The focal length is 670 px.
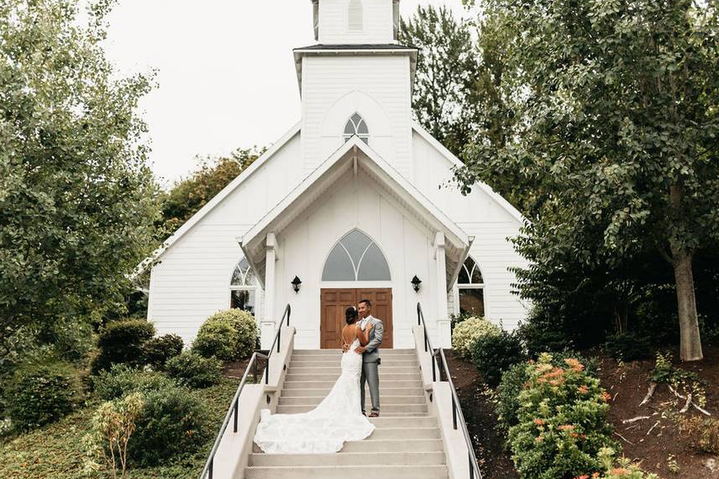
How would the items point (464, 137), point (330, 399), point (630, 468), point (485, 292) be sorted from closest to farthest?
point (630, 468), point (330, 399), point (485, 292), point (464, 137)

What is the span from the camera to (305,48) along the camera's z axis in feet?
74.2

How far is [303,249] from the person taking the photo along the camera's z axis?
14.9m

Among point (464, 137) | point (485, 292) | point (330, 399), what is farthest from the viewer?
point (464, 137)

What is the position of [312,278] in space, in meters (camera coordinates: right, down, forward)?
(-1.04, 0.86, 14.85)

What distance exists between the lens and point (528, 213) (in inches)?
549

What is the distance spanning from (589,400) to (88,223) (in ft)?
32.1

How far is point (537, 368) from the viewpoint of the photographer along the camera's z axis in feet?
32.5

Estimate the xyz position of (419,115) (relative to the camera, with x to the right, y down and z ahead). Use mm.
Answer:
(3240, -6731, 36468)

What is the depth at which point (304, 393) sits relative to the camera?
38.6 feet

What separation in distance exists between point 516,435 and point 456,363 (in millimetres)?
7425

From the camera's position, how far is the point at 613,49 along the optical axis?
10694 mm

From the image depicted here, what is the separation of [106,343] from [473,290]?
1114cm

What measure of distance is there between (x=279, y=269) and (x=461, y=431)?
6666 mm

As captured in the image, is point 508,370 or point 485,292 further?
point 485,292

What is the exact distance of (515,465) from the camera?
9.40 meters

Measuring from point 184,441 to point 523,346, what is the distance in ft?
22.9

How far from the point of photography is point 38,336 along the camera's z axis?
50.8 ft

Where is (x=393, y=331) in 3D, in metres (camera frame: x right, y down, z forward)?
(0.74, 2.01, 14.74)

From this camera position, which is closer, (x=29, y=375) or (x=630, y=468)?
(x=630, y=468)

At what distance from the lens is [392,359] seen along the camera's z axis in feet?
42.8

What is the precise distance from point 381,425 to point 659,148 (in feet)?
20.2

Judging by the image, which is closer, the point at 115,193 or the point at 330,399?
the point at 330,399
